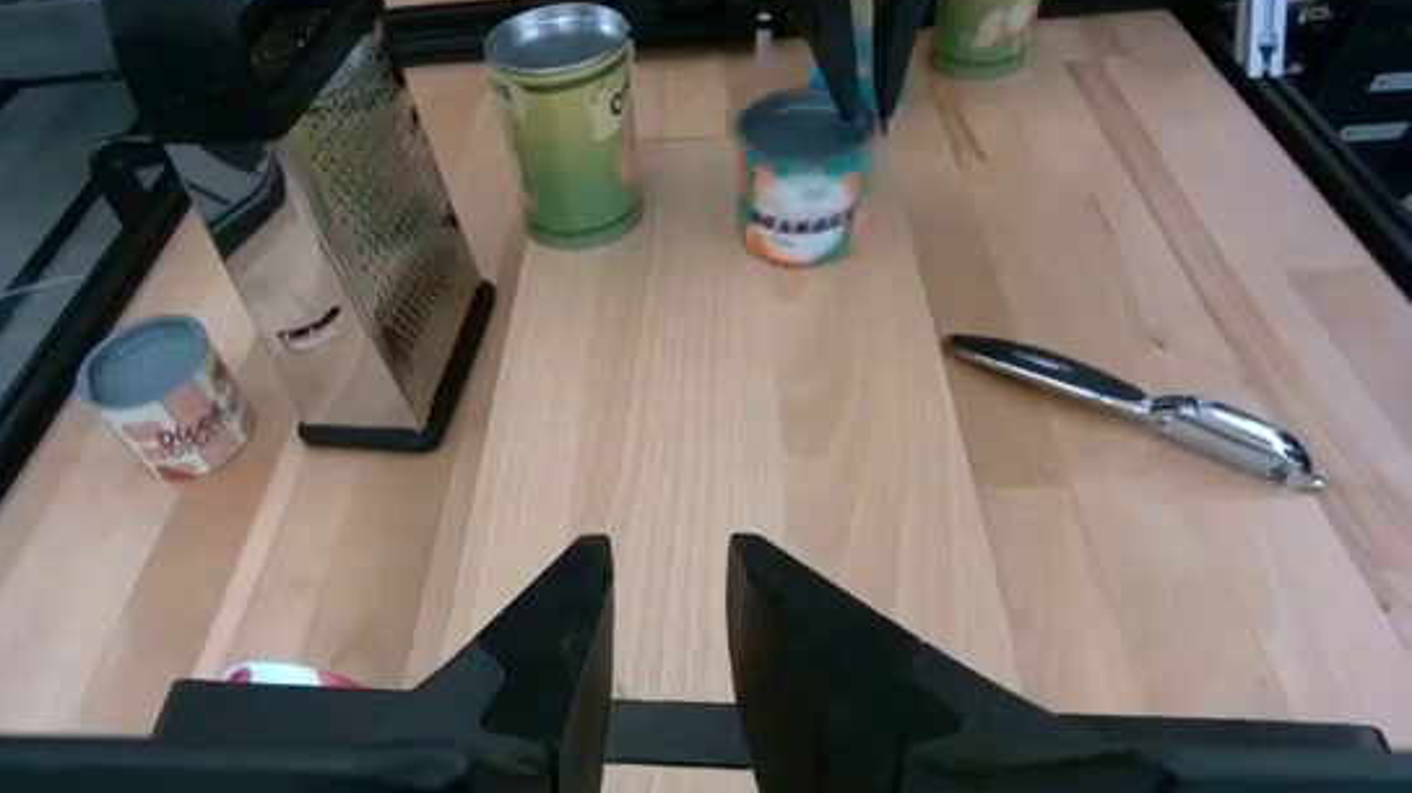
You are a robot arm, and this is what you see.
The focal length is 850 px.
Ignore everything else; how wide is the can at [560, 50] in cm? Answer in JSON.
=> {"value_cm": 6.2}
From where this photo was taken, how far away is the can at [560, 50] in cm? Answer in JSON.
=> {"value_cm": 38.8}
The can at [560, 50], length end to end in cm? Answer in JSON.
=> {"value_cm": 11.8}
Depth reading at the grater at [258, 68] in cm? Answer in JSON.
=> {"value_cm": 28.8}
